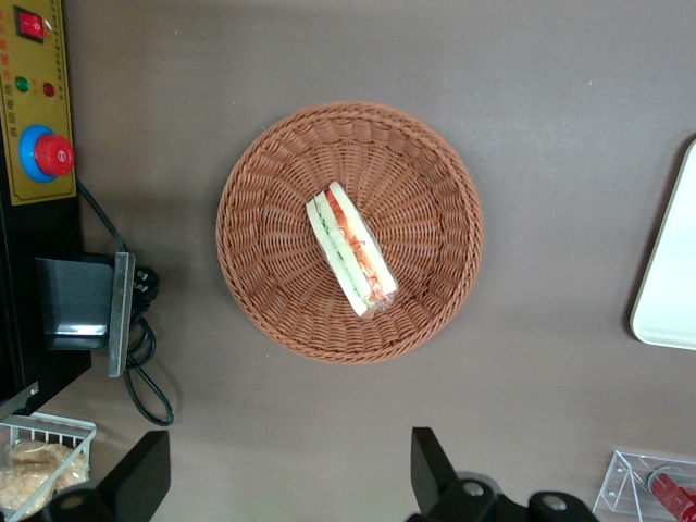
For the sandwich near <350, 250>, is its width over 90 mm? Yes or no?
No.
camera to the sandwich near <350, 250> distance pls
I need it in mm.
426 mm.
